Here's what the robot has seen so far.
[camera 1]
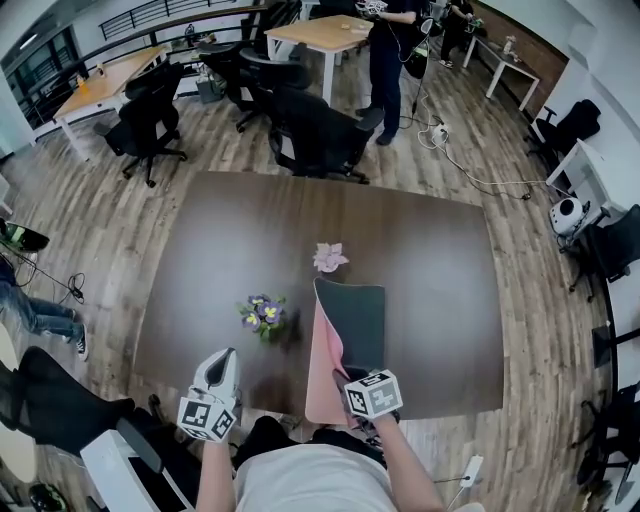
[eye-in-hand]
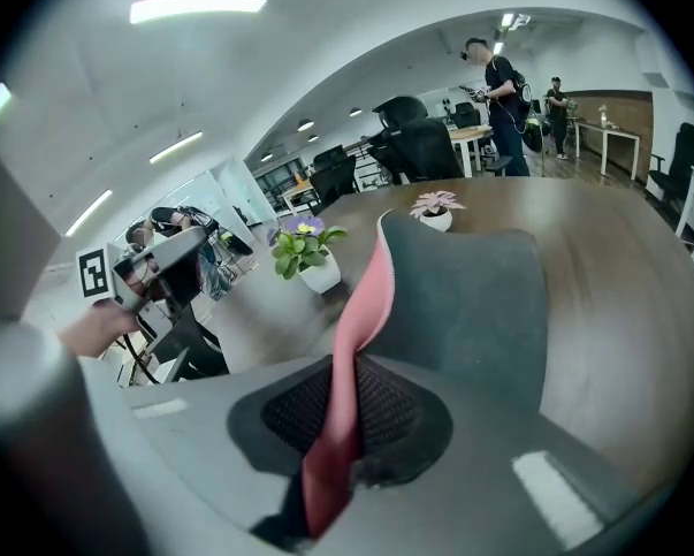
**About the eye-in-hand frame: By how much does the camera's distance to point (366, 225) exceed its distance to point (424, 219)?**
Around 0.175 m

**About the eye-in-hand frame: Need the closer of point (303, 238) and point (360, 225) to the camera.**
Point (303, 238)

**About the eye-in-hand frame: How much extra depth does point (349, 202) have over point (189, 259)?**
Around 0.528 m

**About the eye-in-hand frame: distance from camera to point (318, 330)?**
Around 0.272 m

